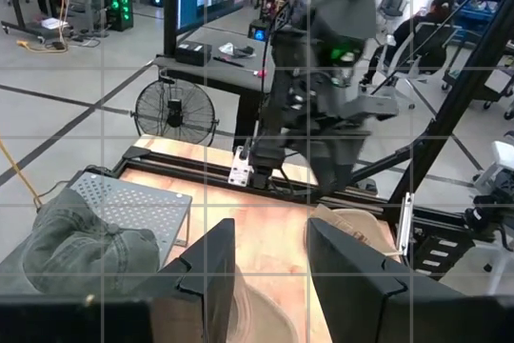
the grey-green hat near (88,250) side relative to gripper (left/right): Left
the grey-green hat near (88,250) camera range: 37.4 cm
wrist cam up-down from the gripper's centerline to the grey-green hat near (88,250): Down: 15.9 cm
